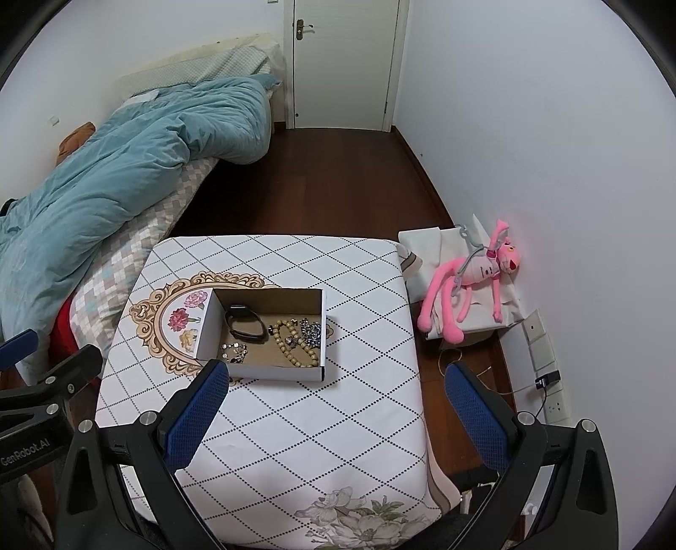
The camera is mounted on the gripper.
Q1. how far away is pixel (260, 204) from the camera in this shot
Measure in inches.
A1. Roughly 51.2 in from the viewpoint.

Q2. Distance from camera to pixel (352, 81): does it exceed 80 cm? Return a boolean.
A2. true

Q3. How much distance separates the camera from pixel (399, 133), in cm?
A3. Estimated at 184.9 cm.

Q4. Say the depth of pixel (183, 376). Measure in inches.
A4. Close to 13.8 in.

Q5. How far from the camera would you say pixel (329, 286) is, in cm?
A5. 46.9 cm.

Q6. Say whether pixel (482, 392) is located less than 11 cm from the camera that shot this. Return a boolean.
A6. true

